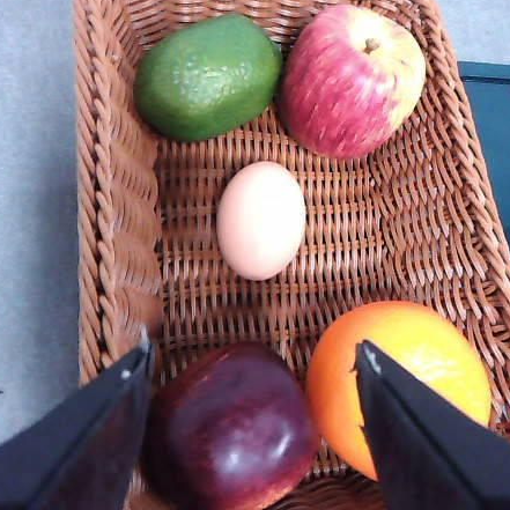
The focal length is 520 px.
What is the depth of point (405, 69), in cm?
25.6
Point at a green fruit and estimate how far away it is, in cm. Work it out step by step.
Location: (206, 79)
Edge pixels: (139, 112), (274, 45)
Span in pixels = √((274 - 139)² + (112 - 45)²) = 151 px
Physical span ≈ 7.6 cm
Depth = focal length × physical span / span in pixels = 520 × 7.6 / 151 = 26.2 cm
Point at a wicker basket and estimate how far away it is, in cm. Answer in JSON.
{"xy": [404, 226], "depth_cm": 29.3}
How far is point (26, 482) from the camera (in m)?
0.073
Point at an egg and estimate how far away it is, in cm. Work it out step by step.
Location: (260, 215)
Edge pixels: (260, 162), (260, 280)
Span in pixels = 280 - 162 = 118 px
Physical span ≈ 5.8 cm
Depth = focal length × physical span / span in pixels = 520 × 5.8 / 118 = 25.6 cm
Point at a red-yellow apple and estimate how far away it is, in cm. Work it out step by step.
Location: (353, 82)
Edge pixels: (317, 151), (383, 17)
Span in pixels = √((383 - 317)² + (151 - 17)²) = 149 px
Physical span ≈ 7.5 cm
Depth = focal length × physical span / span in pixels = 520 × 7.5 / 149 = 26.2 cm
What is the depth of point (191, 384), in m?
0.199
